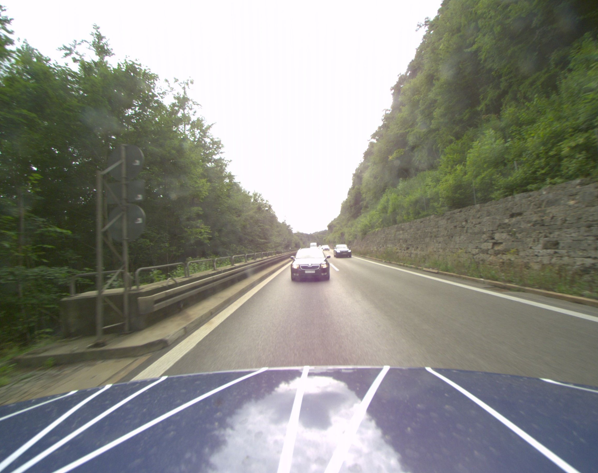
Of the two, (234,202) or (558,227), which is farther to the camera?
(234,202)

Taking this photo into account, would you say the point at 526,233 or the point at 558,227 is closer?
the point at 558,227

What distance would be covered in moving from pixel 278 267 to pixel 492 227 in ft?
41.8

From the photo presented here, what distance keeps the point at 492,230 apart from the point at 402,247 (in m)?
8.15

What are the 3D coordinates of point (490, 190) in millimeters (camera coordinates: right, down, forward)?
(9723, -2329, 11797)

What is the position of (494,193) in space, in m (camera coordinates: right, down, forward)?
(9.49, -2.07, 11.23)

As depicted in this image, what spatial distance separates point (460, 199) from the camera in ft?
42.6

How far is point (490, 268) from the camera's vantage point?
9176 mm

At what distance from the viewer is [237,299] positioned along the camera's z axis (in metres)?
7.48

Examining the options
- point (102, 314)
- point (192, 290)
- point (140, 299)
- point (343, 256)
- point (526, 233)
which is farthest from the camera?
point (343, 256)

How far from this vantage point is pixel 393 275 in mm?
11940

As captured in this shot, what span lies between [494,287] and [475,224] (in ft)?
13.5

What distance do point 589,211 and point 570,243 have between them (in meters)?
0.94

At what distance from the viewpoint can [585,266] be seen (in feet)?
19.7

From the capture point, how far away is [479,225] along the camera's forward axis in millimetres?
10508

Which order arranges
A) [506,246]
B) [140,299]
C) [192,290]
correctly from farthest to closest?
[506,246] > [192,290] > [140,299]

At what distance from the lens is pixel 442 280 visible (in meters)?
9.70

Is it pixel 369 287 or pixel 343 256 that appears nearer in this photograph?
pixel 369 287

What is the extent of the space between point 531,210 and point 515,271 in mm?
2279

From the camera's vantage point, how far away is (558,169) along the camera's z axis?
25.6 feet

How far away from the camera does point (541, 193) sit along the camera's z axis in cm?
777

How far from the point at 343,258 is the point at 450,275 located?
17636 millimetres

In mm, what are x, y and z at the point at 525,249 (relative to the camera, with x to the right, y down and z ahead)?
(7814, 456, 7854)
